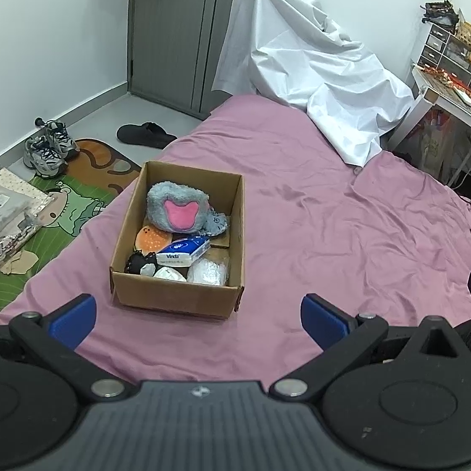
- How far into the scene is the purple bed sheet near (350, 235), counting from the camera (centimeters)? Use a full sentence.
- From where the picture was taken, the purple bed sheet near (350, 235) is about 51.3 cm away.
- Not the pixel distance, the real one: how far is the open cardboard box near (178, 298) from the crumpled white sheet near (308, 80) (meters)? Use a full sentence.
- The crumpled white sheet near (308, 80) lies at a distance from the open cardboard box near (178, 298) of about 0.795 m.
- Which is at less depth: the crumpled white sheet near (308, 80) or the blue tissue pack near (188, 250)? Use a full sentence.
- The crumpled white sheet near (308, 80) and the blue tissue pack near (188, 250) differ in depth, and the closer of them is the blue tissue pack.
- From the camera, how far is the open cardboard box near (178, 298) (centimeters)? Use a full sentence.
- Looking through the camera, the open cardboard box near (178, 298) is about 36.2 cm away.
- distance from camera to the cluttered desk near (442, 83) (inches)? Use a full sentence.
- The estimated depth of the cluttered desk near (442, 83) from the camera is 26.9 in.
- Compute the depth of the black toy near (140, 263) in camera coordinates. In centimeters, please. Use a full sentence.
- Along the camera's viewing axis, the black toy near (140, 263) is 40.3 cm out.
